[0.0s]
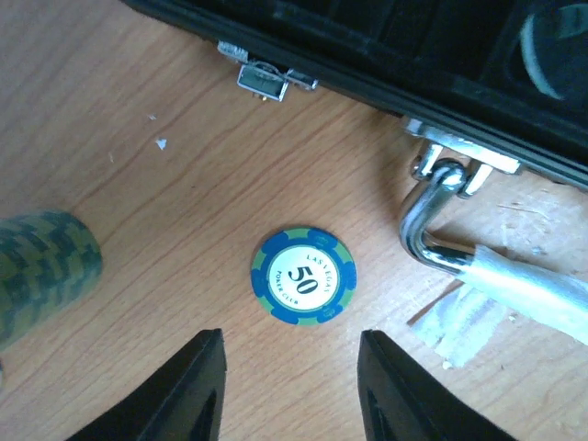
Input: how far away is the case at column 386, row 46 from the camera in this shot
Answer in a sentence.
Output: The depth of the case at column 386, row 46 is 0.082 m.
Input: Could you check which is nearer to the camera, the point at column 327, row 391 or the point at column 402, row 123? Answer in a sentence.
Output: Comparing the point at column 327, row 391 and the point at column 402, row 123, the smaller distance from the camera belongs to the point at column 402, row 123.
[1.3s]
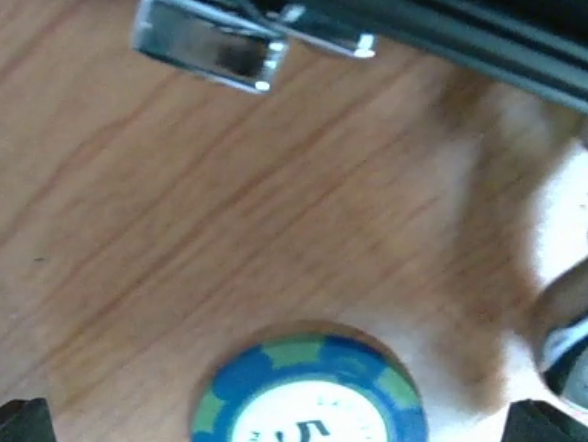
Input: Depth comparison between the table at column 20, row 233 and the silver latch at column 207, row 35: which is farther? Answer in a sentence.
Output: Of the table at column 20, row 233 and the silver latch at column 207, row 35, the more distant from the viewpoint is the table.
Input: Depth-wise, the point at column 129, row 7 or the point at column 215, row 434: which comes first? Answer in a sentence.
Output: Checking the point at column 129, row 7 against the point at column 215, row 434, the one with less depth is the point at column 129, row 7.
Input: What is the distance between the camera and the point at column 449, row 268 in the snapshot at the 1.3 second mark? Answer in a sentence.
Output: The point at column 449, row 268 in the snapshot at the 1.3 second mark sits 0.094 m from the camera.
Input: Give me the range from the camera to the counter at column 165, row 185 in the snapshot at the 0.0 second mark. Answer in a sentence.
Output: The camera is separated from the counter at column 165, row 185 in the snapshot at the 0.0 second mark by 0.133 m.
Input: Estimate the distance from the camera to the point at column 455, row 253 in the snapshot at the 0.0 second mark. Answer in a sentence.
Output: Along the camera's viewing axis, the point at column 455, row 253 in the snapshot at the 0.0 second mark is 0.122 m out.
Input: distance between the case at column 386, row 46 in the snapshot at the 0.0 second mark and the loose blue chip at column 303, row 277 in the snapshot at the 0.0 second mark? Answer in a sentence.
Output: Measured point to point, the case at column 386, row 46 in the snapshot at the 0.0 second mark and the loose blue chip at column 303, row 277 in the snapshot at the 0.0 second mark are 0.083 m apart.
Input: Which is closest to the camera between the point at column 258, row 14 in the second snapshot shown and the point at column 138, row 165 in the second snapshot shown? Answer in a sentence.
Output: Looking at the point at column 258, row 14 in the second snapshot shown and the point at column 138, row 165 in the second snapshot shown, what sits nearer the lens is the point at column 258, row 14 in the second snapshot shown.
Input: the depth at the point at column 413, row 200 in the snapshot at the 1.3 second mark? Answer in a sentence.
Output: In camera coordinates, the point at column 413, row 200 in the snapshot at the 1.3 second mark has a depth of 0.090 m.
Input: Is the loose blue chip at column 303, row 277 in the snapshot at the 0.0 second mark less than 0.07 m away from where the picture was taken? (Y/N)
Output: N.
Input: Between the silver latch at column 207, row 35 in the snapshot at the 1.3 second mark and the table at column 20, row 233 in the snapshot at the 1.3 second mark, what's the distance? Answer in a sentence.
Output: The distance separating the silver latch at column 207, row 35 in the snapshot at the 1.3 second mark and the table at column 20, row 233 in the snapshot at the 1.3 second mark is roughly 0.053 m.
